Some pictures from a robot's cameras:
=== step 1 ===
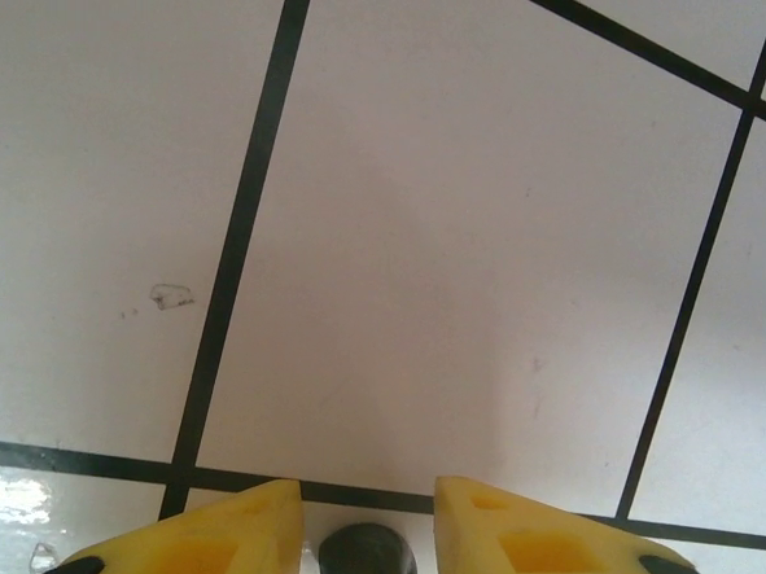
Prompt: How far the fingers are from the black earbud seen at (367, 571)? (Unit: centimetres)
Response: 1.3 centimeters

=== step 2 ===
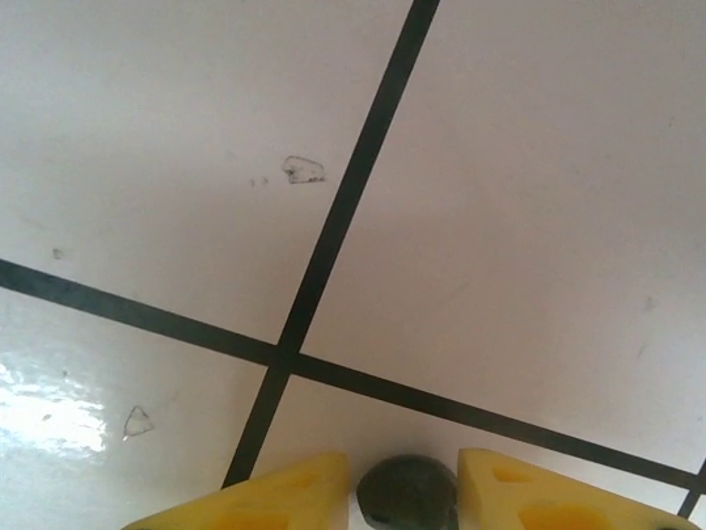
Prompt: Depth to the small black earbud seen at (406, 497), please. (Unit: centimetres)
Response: 9.1 centimeters

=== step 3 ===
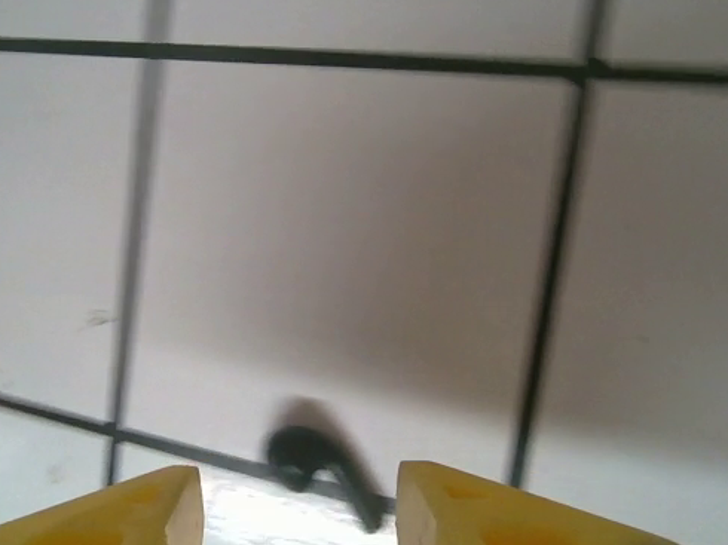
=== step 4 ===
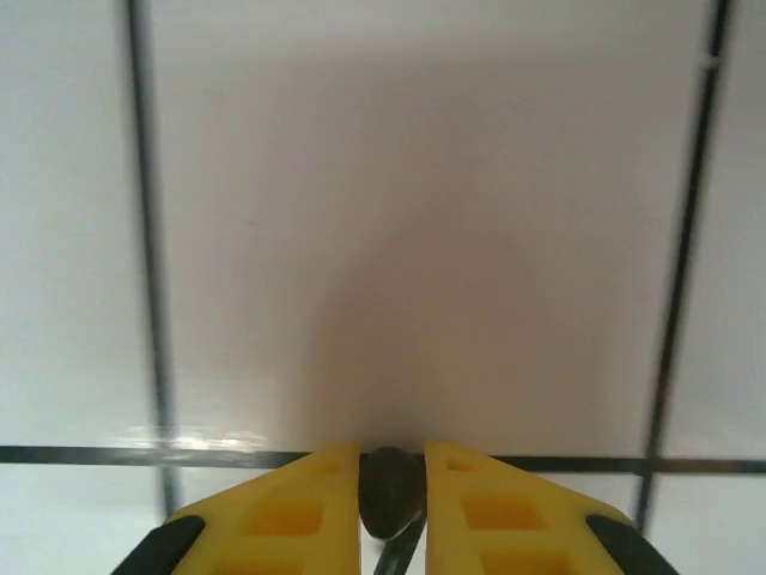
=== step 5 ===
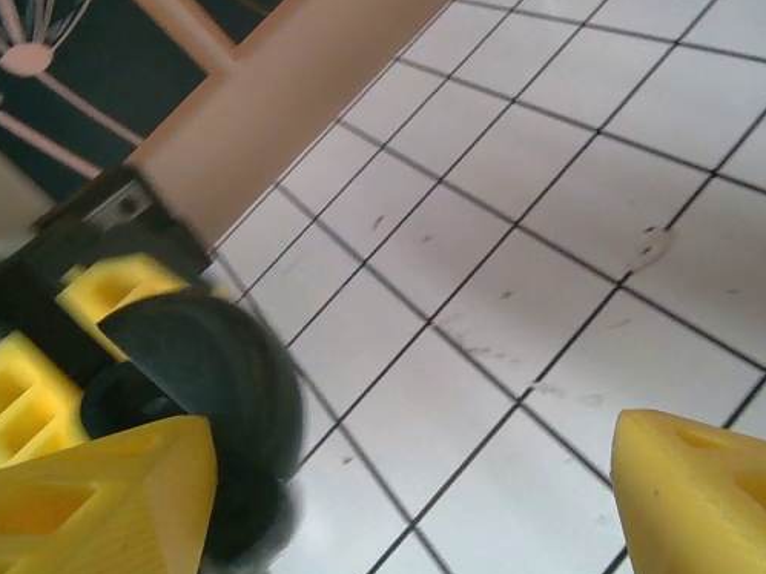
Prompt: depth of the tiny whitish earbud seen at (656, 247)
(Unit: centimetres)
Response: 39.5 centimeters

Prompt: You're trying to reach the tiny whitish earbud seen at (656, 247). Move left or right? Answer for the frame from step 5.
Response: right

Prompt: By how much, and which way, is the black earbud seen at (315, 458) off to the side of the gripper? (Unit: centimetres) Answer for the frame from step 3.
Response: 0.5 centimeters to the right

